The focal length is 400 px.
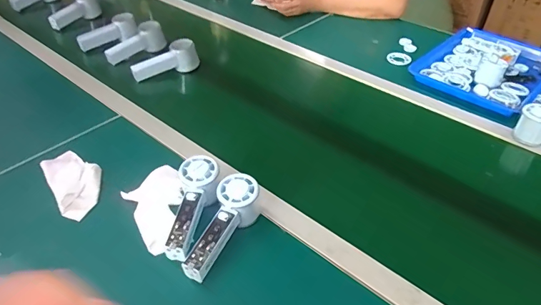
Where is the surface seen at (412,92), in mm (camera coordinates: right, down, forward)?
(325, -138, 909)

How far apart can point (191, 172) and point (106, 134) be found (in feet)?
0.989

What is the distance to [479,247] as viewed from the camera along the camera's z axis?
115.4cm

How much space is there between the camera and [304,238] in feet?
1.882

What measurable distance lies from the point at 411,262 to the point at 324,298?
77.6 centimetres

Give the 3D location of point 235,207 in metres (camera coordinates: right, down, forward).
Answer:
(-0.048, 0.076, 0.552)

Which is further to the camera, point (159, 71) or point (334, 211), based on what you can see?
point (334, 211)

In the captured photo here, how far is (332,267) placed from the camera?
545mm

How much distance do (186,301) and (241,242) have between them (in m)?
0.105

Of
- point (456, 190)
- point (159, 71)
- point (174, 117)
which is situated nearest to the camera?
point (159, 71)

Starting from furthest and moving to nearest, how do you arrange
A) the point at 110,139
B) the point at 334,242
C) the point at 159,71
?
the point at 159,71 → the point at 110,139 → the point at 334,242

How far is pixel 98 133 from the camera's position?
0.779 meters

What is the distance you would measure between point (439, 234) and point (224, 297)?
0.888 m

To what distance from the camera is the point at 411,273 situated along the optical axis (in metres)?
1.212

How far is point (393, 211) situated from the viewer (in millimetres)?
1229

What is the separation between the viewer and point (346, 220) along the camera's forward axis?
1.254 meters

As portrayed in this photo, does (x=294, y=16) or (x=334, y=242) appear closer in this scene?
(x=334, y=242)

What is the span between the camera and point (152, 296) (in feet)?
1.792

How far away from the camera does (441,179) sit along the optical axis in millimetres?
1193

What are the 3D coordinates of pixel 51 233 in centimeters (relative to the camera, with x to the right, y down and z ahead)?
(-31.2, 11.5, 57.4)

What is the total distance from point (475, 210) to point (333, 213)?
16.27 inches

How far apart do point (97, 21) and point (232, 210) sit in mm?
911
